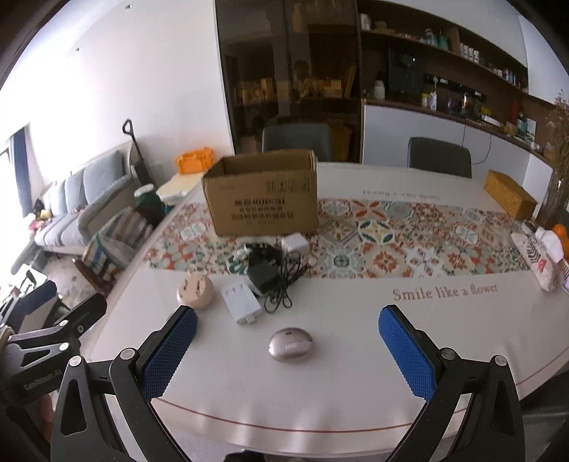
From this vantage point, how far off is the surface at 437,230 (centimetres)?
46 centimetres
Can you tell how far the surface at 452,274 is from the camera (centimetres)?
35 centimetres
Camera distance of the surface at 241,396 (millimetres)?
235 millimetres
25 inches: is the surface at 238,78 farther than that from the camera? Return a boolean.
True
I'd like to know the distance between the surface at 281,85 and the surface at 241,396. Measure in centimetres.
148 centimetres
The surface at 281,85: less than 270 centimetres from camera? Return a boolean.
True
